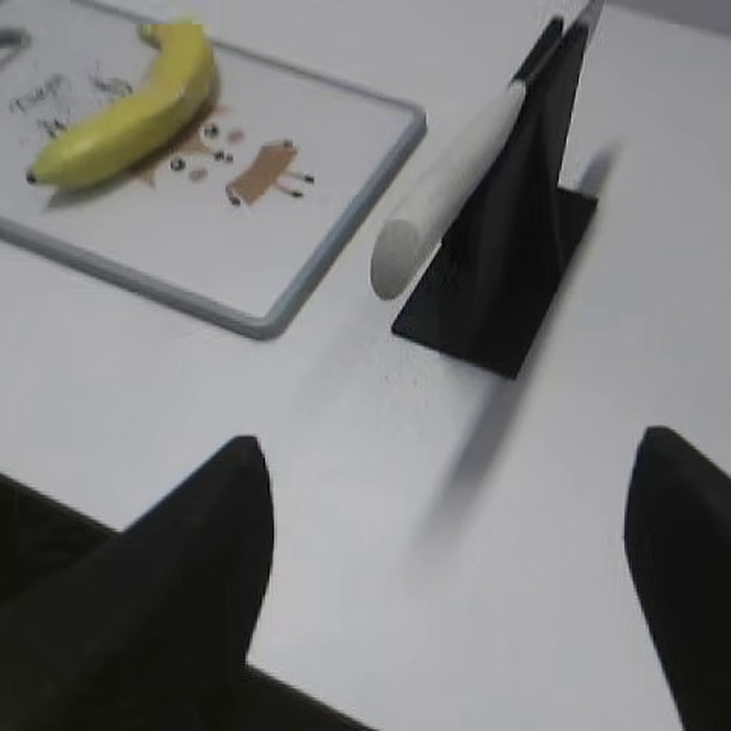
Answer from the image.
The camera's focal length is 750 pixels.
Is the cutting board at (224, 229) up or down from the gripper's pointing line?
Go down.
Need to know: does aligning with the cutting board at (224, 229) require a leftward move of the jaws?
Yep
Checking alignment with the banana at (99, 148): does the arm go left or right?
Pretty sure it's left.
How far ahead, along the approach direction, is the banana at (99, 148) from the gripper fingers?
Approximately 36.9 centimeters.
